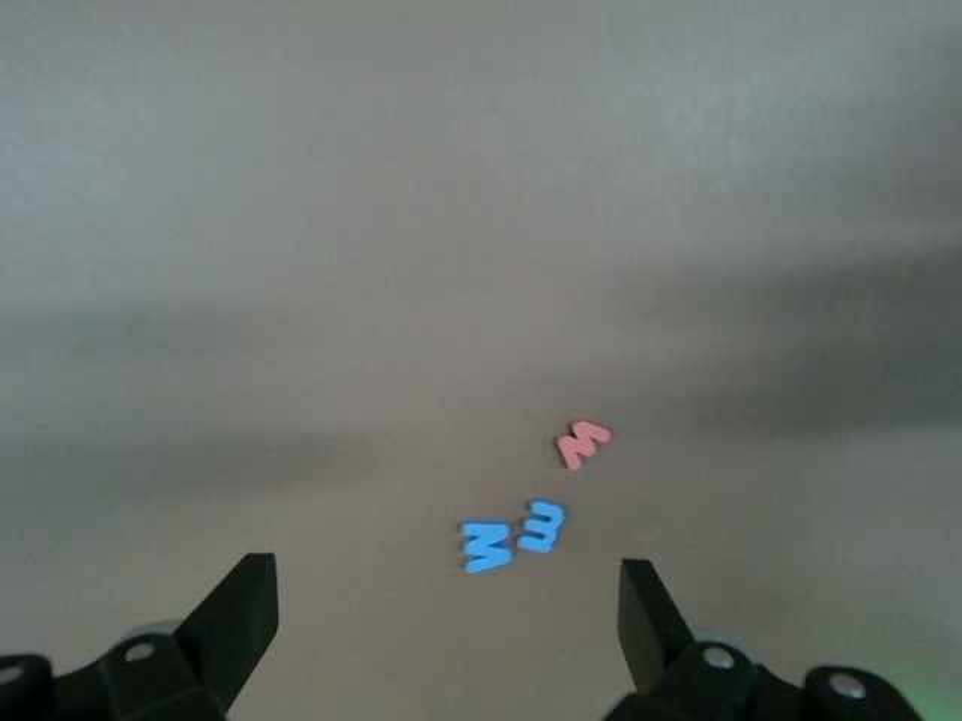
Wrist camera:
### What's the spacing between the jaw tips and the blue foam letter near (546, 517)?
A. 0.26 m
B. 0.05 m
C. 0.12 m
D. 0.02 m
A.

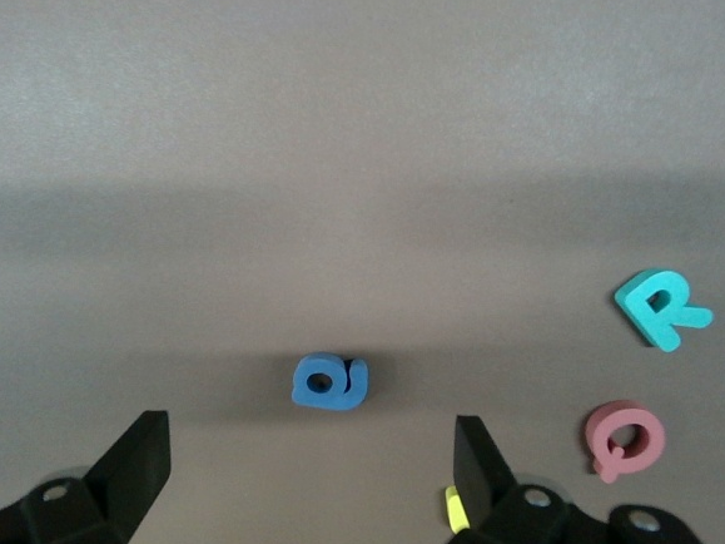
### What's the spacing between the jaw tips and the blue foam letter near (655, 296)?
A. 0.06 m
B. 0.16 m
C. 0.10 m
B.

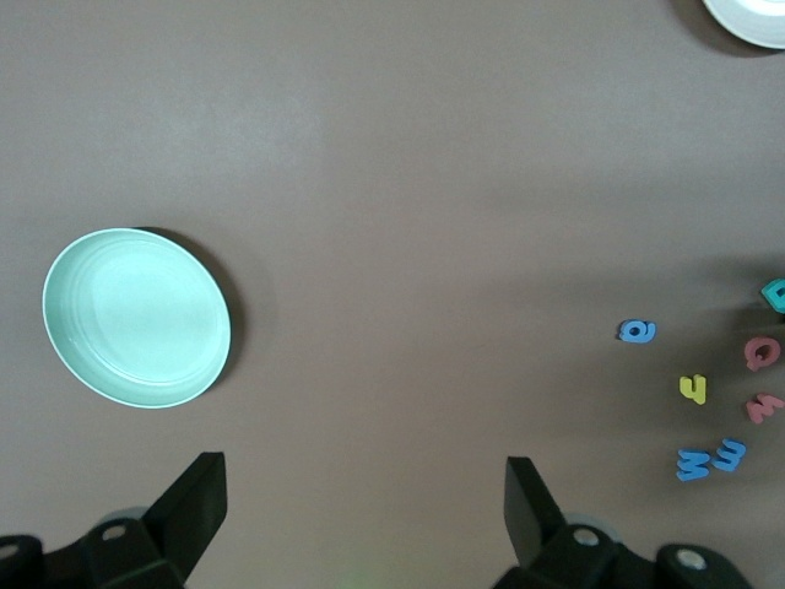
### What's the spacing between the jaw tips and the green plate near (135, 312)?
A. 2.15 m
B. 0.45 m
C. 4.71 m
D. 0.98 m
B.

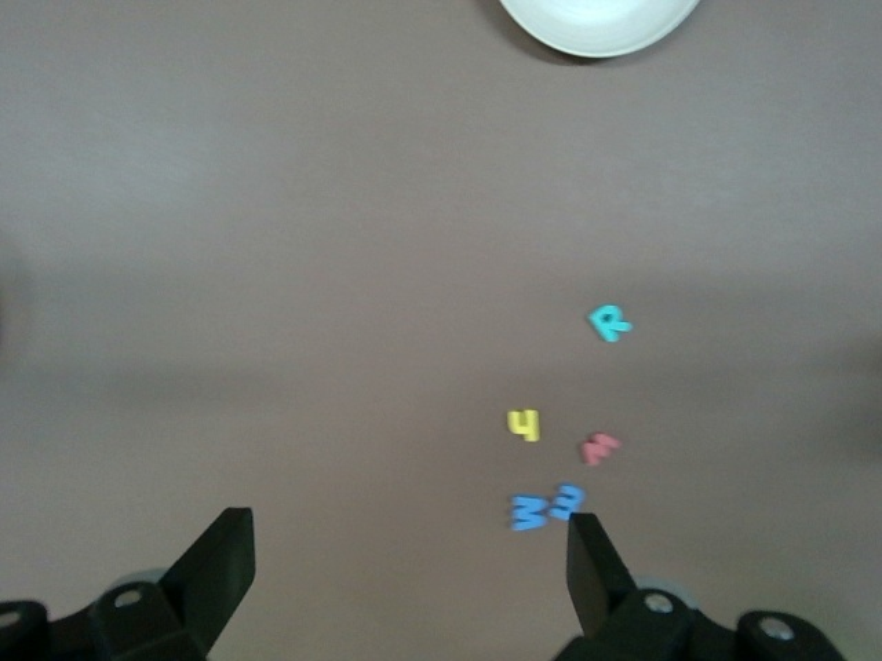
### What's the spacing between the jaw tips and the plate near (586, 28)?
A. 0.45 m
B. 0.25 m
A.

